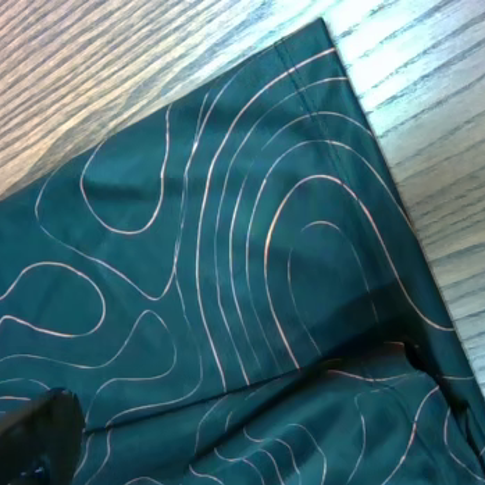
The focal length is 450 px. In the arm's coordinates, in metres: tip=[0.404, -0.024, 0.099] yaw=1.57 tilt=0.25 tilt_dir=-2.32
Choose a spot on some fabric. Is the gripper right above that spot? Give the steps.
Fabric: pixel (193, 282)
Spot straight below the gripper: (336, 267)
Offset right in the picture ≈ -0.066 m
Offset up in the picture ≈ -0.012 m
Picture right, in the arm's axes = (cos(yaw), sin(yaw)) = (cos(1.57), sin(1.57)) = (0.001, 1.000)
Picture up, in the arm's axes = (-sin(yaw), cos(yaw)) = (-1.000, 0.001)
Move = offset right × picture right + offset up × picture up = -0.066 × (0.001, 1.000) + (-0.012) × (-1.000, 0.001) = (0.012, -0.066) m
Target = tip + move = (0.404, -0.024) + (0.012, -0.066) = (0.416, -0.090) m
Length of the move = √(0.012² + (-0.066)²) = 0.067 m
Lined up (within 0.02 m)? 0.067 ≥ 0.02, so no
